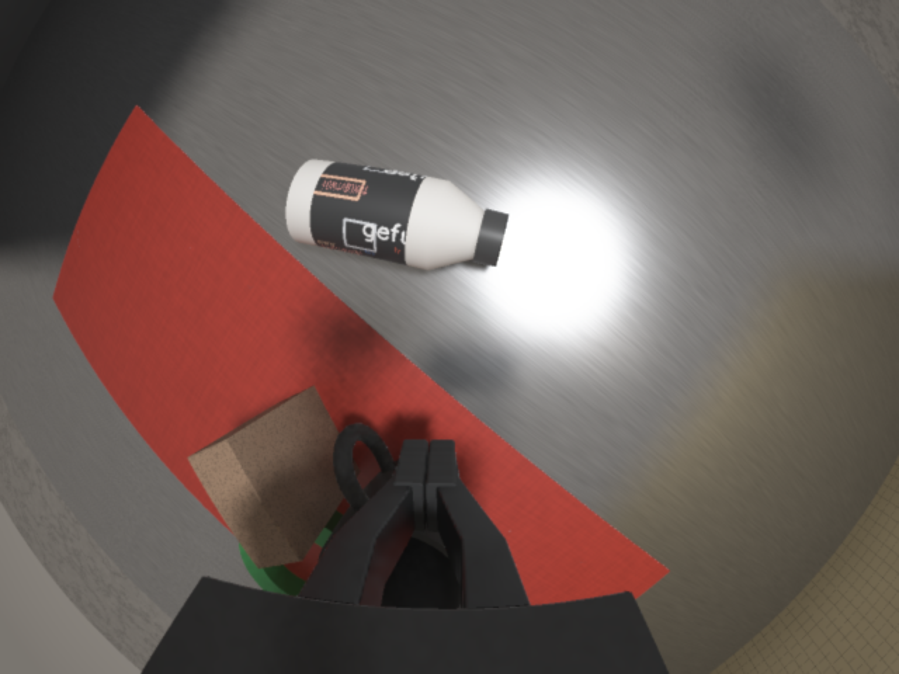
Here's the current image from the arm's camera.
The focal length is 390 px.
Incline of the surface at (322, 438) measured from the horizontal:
90 degrees
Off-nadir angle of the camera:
9 degrees
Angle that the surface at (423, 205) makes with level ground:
12 degrees
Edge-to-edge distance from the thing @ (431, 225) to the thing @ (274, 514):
0.090 m
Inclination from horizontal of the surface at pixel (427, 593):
88 degrees
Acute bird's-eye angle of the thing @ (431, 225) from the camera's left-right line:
14 degrees
